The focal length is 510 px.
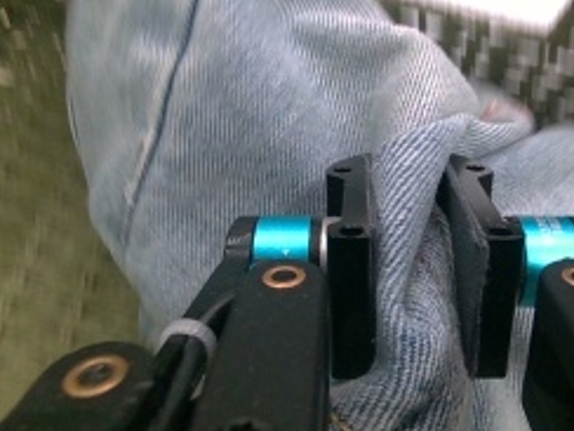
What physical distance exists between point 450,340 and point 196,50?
0.085 m

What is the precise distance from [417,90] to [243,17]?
44mm

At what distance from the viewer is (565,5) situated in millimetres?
144

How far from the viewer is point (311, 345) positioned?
6.1 centimetres

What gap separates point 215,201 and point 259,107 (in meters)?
0.026

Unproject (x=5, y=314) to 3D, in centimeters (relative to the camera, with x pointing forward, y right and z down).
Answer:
(20.8, -10.4, 3.7)

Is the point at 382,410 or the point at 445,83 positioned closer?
the point at 382,410

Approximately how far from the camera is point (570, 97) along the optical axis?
18.0 centimetres

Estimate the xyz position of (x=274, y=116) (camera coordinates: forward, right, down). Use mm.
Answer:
(116, -3, -22)

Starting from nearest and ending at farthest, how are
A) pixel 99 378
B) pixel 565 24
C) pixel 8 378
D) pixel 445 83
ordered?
pixel 99 378 → pixel 445 83 → pixel 565 24 → pixel 8 378

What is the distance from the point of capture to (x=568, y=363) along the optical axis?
0.202 ft

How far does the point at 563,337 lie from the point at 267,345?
0.038 m

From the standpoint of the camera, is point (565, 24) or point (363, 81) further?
point (565, 24)

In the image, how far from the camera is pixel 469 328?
0.087 meters

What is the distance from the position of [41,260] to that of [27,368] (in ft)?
0.132

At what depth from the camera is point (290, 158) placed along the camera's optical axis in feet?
0.386

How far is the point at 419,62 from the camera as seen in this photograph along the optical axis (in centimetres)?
11.4

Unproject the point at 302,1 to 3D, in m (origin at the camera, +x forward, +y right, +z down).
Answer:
(0.126, 0.004, -0.054)

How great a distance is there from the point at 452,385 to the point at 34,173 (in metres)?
0.197

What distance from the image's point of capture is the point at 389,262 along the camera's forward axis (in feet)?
0.295

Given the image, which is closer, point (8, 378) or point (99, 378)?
point (99, 378)

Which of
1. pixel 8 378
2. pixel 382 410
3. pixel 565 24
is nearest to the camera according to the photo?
pixel 382 410

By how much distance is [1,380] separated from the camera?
7.89 inches
